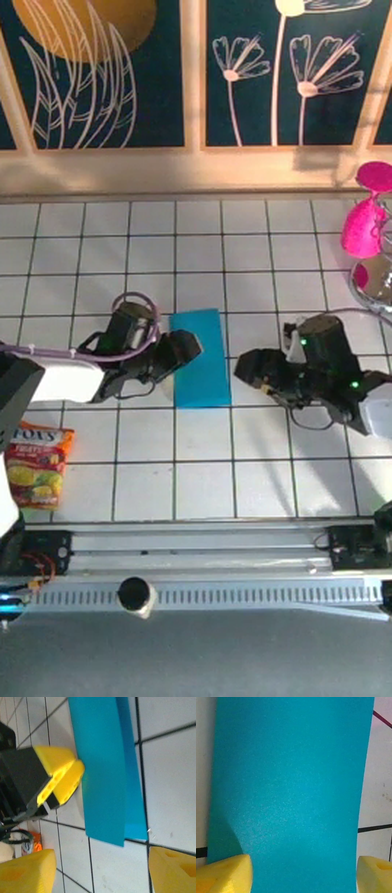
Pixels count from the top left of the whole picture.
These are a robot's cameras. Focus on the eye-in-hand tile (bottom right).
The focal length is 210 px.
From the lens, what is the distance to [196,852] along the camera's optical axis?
8.4cm

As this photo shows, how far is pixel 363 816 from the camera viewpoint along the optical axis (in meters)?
0.180

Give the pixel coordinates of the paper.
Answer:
(290, 781)

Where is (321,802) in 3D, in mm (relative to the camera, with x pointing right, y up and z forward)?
(17, -5, 127)

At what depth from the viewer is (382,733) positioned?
0.629ft

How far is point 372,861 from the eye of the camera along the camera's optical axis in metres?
0.083

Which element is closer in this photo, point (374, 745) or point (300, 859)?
point (300, 859)

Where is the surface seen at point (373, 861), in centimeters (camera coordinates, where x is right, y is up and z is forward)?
(3.1, -2.6, 8.3)

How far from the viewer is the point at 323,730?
4.86 inches

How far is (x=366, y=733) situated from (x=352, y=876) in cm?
10.5

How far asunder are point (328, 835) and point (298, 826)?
0.094 feet

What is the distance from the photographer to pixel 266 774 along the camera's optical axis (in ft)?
0.324

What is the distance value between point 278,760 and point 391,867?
0.217 feet

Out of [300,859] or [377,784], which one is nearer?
[300,859]

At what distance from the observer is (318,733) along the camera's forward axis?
12.0 centimetres

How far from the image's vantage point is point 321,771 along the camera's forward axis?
125 mm

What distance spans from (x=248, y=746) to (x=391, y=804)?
18.2 centimetres

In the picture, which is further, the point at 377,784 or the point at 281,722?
the point at 377,784
